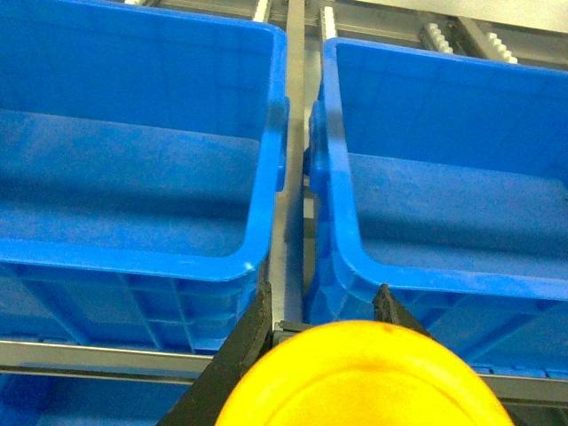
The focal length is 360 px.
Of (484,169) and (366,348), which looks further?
(484,169)

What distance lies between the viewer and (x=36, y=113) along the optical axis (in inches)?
19.00

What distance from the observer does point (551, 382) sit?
0.338 meters

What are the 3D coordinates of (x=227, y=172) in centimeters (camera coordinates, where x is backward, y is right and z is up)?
(-46.1, -8.3, 6.6)

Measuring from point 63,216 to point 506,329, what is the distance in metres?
0.442

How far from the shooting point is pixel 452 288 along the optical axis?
204 mm

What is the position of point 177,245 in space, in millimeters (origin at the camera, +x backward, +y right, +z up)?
(-390, -125, -24)

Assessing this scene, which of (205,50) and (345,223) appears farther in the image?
(205,50)

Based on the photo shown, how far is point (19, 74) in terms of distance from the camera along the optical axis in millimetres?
438

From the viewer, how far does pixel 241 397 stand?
2.50 inches

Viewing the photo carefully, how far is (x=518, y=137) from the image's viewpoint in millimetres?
486

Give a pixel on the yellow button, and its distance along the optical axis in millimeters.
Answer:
[364,380], 66 millimeters

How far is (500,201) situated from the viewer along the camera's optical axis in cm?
49.9

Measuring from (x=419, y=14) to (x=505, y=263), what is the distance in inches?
30.95

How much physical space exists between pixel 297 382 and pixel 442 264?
1.321 ft

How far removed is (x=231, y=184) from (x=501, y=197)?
380mm

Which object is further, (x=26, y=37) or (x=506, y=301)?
(x=26, y=37)

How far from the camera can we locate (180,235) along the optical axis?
0.398m
